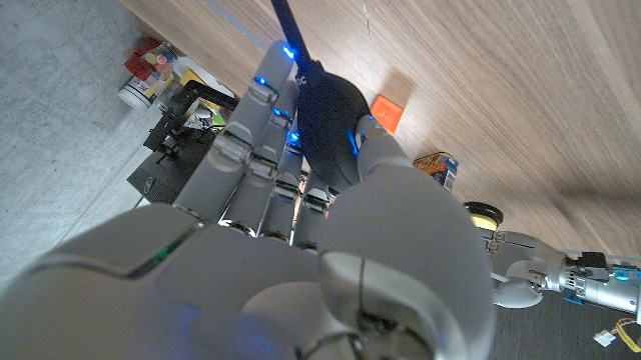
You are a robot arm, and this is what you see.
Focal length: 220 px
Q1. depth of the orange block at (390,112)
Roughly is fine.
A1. Approximately 41 cm.

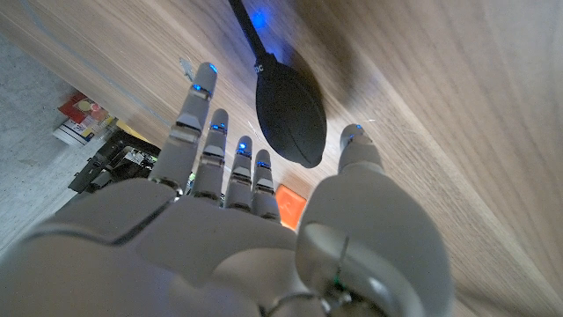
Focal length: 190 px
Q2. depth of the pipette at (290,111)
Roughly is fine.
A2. Approximately 14 cm.

